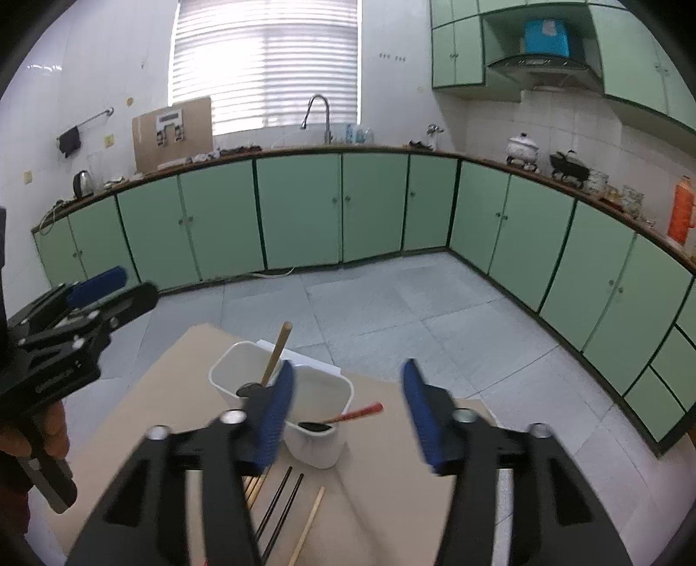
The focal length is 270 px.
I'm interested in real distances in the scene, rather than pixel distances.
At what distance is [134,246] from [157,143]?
2.113 ft

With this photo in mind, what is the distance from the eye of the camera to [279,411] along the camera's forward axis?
0.304ft

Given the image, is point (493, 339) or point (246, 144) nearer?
point (493, 339)

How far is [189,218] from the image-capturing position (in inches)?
50.14

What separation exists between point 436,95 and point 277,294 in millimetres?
2132

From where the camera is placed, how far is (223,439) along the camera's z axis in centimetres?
6.7

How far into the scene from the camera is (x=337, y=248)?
5.446ft

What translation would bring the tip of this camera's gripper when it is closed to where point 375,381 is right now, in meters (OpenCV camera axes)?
(0.042, 0.095, 0.271)

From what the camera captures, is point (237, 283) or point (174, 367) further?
point (237, 283)

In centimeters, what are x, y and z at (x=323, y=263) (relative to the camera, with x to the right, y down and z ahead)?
(-15.7, -20.9, 169.7)

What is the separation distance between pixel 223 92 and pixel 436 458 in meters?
2.139

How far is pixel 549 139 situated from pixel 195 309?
8.576 feet

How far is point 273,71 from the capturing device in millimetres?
1347

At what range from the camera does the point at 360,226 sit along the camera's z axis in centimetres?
163.5

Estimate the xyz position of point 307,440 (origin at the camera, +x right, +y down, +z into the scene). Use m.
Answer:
(-0.037, 0.133, 0.219)

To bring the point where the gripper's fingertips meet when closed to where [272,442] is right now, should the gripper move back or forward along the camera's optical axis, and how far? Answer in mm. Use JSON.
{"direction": "back", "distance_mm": 50}

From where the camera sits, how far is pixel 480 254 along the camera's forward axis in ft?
5.445

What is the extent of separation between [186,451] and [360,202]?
161.2 centimetres

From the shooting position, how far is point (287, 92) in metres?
1.478

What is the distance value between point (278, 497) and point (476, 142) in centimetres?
271.2

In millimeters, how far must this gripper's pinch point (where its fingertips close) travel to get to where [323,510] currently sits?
233

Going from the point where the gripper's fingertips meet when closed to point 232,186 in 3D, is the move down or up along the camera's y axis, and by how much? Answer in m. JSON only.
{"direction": "up", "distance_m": 0.631}

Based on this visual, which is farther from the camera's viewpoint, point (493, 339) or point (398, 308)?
point (398, 308)

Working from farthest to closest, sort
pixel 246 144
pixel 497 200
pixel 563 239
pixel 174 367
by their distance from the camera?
1. pixel 246 144
2. pixel 497 200
3. pixel 563 239
4. pixel 174 367

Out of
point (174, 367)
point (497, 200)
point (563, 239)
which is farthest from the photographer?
point (497, 200)

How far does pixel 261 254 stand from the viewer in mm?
1547

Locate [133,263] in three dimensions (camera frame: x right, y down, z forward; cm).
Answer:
(-133.6, -20.7, 126.2)
